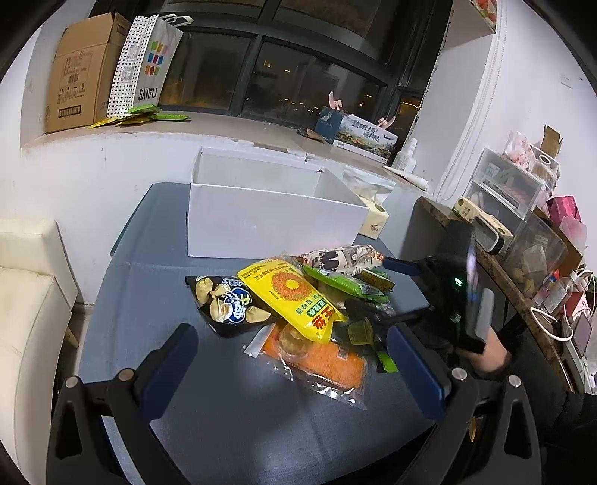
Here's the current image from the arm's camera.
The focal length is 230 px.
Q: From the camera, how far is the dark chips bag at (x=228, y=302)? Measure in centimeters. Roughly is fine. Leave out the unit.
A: 23
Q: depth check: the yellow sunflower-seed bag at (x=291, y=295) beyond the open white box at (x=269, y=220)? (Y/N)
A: N
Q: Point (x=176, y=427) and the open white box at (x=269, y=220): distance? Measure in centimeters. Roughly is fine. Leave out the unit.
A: 28
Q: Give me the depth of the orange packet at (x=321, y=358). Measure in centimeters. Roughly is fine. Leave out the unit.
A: 24
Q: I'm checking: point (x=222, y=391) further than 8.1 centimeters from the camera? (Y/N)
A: Y
